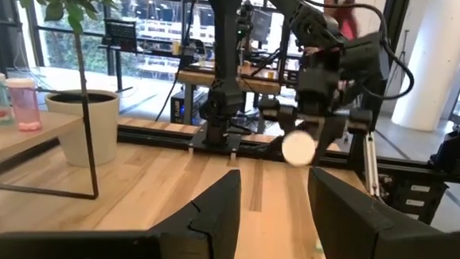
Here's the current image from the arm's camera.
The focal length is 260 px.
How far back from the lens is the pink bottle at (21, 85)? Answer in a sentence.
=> The camera is separated from the pink bottle at (21, 85) by 30.4 cm.
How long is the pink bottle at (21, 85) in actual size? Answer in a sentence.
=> The physical length of the pink bottle at (21, 85) comes to roughly 6.3 cm.
